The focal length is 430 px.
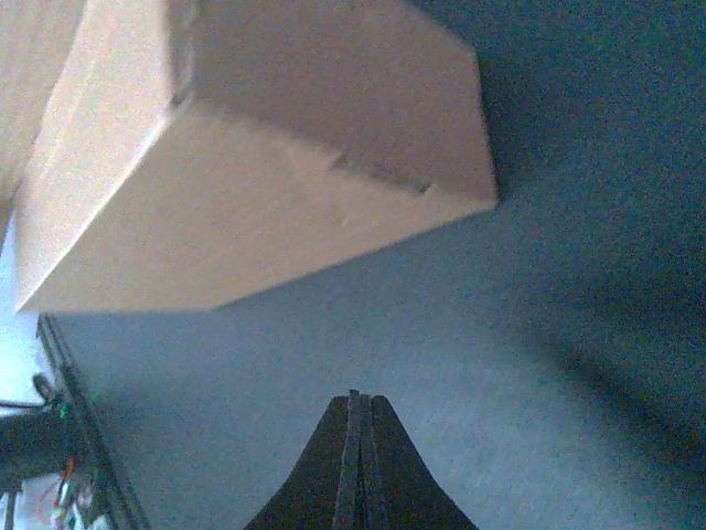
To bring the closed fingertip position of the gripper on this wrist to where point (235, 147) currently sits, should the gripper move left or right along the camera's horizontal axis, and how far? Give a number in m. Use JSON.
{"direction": "left", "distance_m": 0.022}

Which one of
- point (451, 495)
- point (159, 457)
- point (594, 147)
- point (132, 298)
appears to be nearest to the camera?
point (594, 147)

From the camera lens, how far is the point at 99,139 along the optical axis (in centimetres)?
9.1

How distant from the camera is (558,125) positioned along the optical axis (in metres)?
0.111

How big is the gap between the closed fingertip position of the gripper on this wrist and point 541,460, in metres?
0.052

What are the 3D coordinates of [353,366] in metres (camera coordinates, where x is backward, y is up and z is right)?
(-0.161, -0.037, 0.002)

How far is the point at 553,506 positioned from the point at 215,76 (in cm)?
12.1

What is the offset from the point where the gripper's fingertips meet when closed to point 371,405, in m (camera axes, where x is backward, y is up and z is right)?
(0.011, 0.006, 0.002)

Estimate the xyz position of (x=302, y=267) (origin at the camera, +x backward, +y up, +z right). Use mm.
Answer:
(-171, -1, -18)

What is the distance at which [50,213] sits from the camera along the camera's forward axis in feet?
0.429

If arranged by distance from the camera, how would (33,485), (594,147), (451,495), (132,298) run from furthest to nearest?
(33,485) → (132,298) → (451,495) → (594,147)

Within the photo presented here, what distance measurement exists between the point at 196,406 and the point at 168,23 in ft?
0.767

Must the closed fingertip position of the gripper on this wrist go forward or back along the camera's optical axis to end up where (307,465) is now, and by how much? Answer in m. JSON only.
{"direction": "back", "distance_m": 0.033}

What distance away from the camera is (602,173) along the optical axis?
103mm

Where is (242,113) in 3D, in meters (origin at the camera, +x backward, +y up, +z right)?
(-0.067, 0.024, -0.016)

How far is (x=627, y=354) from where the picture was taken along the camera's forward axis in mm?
97

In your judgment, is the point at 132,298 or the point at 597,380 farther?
the point at 132,298

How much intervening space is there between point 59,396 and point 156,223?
46.6 cm

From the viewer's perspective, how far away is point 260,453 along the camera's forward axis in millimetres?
203

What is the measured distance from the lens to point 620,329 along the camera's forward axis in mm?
99

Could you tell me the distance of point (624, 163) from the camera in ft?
0.328

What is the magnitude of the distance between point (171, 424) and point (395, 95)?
0.868ft

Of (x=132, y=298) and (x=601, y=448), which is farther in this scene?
(x=132, y=298)

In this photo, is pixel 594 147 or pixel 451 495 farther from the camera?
pixel 451 495

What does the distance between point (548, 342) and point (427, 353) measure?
0.039m

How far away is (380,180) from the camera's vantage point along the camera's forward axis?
96mm

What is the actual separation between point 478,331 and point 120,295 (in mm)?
136
